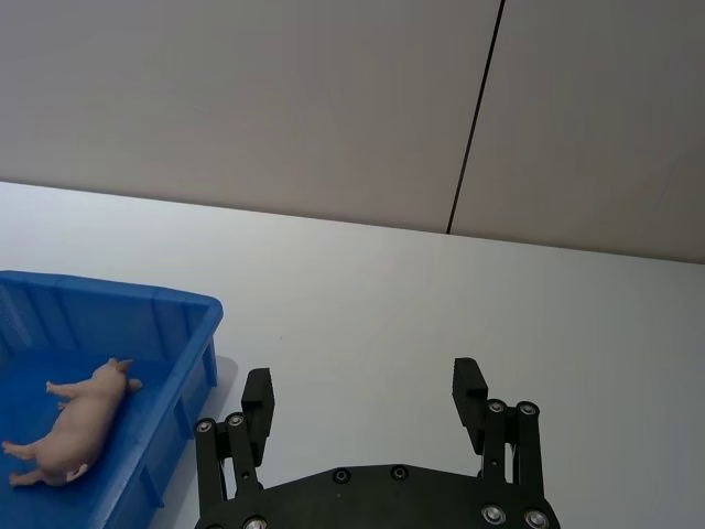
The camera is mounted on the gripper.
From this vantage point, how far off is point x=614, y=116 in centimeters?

Its depth is about 45.9 cm.

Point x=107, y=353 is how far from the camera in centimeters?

Close to 34.7 cm.

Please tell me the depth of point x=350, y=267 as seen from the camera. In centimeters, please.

Roughly 48.2 cm.

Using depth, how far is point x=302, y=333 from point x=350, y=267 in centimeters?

11.5 cm or so.

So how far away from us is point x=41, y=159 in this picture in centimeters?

The camera is 56.1 cm from point x=41, y=159.

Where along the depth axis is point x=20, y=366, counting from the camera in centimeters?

The camera is 33.2 cm from point x=20, y=366.

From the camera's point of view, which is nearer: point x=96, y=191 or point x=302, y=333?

I'd say point x=302, y=333.

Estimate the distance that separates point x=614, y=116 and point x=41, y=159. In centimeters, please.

I'd say 69.3 cm.

